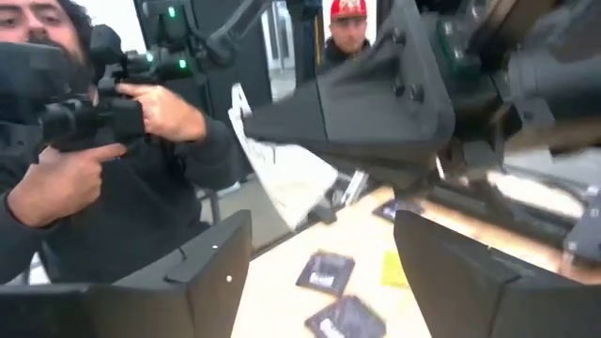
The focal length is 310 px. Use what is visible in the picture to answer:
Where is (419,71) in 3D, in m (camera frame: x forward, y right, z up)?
(0.104, 0.042, 0.034)

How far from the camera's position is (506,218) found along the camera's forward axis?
462 millimetres

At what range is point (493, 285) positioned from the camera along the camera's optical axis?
0.203 feet

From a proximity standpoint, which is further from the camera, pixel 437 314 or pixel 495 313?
pixel 437 314

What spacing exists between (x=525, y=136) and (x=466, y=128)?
0.020 meters

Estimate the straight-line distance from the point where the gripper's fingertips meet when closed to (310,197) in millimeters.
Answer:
16

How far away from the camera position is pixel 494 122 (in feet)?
0.343

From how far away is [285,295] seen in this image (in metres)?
0.400

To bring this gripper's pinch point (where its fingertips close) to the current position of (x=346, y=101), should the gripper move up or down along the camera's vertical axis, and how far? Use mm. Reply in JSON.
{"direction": "up", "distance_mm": 46}

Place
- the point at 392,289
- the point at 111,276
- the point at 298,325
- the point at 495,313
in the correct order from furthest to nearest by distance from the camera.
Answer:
the point at 111,276 > the point at 392,289 > the point at 298,325 > the point at 495,313

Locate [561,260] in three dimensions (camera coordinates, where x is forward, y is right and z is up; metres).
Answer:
(0.400, 0.350, -0.119)

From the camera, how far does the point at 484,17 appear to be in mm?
86

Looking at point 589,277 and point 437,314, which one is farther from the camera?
point 589,277

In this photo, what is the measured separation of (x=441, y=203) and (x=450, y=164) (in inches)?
18.51

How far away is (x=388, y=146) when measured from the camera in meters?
0.112

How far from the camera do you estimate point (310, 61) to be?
75.6cm

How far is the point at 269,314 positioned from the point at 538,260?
363mm

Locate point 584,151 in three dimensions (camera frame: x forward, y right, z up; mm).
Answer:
(129, 123, 8)

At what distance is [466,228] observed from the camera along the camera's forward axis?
1.574 feet

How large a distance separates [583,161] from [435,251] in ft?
2.535

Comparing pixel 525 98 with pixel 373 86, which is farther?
pixel 373 86

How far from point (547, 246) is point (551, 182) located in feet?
0.682

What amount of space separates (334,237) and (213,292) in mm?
444

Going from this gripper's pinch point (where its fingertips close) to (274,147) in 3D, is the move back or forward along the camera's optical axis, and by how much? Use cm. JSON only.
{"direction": "forward", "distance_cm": 1.8}

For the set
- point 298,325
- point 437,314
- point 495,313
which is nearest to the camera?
point 495,313

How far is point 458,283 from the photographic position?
72 mm

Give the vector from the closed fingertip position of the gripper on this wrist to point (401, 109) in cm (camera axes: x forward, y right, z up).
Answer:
(0.7, 2.9, 4.2)
